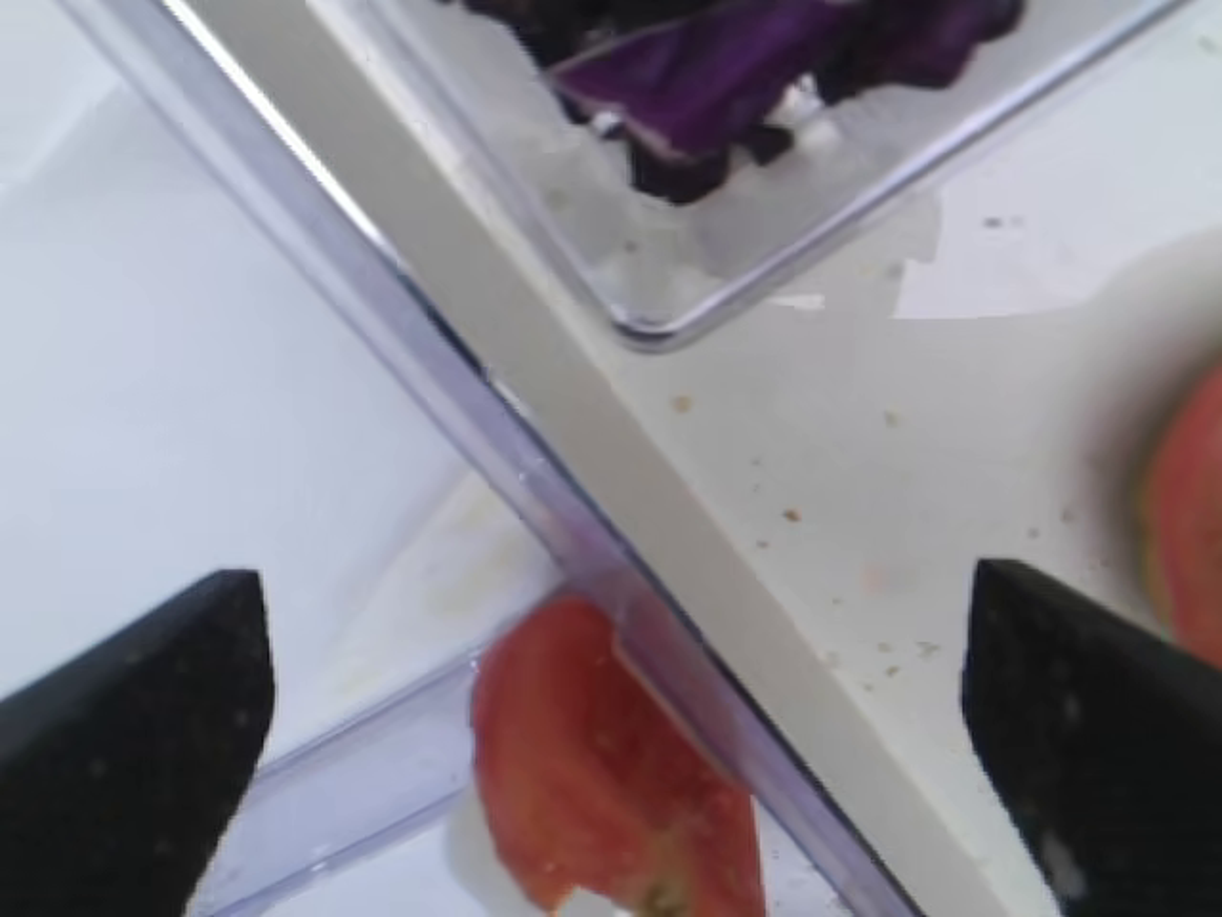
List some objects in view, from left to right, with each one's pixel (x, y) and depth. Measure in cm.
- clear plastic tray: [180, 404], 19.2 cm
- clear plastic tray: [390, 778], 23.1 cm
- clear plastic tray: [663, 276], 17.2 cm
- purple cabbage piece: [686, 184], 15.6 cm
- purple cabbage piece: [690, 88], 13.9 cm
- purple cabbage piece: [928, 44], 12.2 cm

